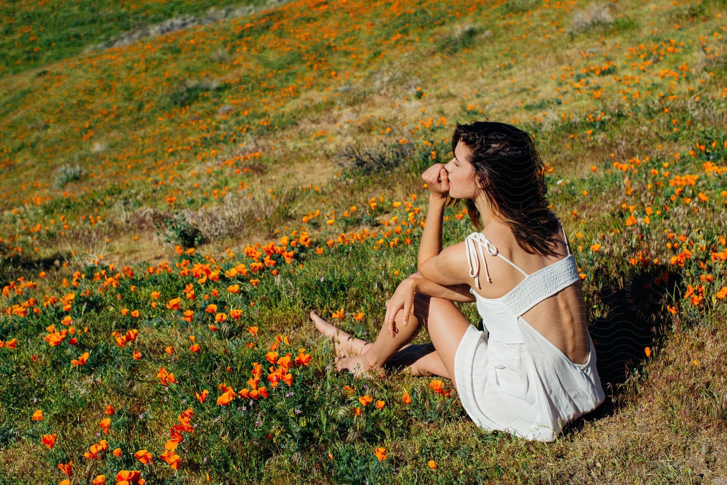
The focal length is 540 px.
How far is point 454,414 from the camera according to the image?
276 cm

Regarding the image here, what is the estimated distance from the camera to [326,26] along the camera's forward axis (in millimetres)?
16203

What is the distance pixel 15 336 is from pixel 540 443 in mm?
3791

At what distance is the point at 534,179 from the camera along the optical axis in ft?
8.21

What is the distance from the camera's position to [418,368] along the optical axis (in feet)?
10.2

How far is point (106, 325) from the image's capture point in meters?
4.04

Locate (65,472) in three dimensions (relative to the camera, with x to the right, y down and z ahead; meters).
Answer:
(-1.44, 1.11, 2.62)

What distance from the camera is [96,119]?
50.9 ft

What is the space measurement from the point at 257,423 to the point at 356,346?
849 millimetres

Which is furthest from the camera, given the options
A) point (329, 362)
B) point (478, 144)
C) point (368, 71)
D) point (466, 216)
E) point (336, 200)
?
point (368, 71)

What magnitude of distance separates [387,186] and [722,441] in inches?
178

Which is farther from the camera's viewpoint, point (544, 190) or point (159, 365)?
point (159, 365)

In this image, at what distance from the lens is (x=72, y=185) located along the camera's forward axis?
10.7m

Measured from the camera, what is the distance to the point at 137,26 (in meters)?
22.0

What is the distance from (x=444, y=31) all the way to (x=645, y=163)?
9836mm

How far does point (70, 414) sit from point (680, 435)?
3.22 m

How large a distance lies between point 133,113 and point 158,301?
40.1 feet

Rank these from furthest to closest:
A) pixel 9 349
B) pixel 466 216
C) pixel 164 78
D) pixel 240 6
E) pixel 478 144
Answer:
pixel 240 6
pixel 164 78
pixel 466 216
pixel 9 349
pixel 478 144

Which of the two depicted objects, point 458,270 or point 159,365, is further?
point 159,365

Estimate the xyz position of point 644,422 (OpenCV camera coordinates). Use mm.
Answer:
(1336, 854, 2576)

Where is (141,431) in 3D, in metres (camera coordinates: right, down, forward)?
(-1.20, 1.02, 2.94)

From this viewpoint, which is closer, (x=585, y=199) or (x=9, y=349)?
(x=9, y=349)

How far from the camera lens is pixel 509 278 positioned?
239cm
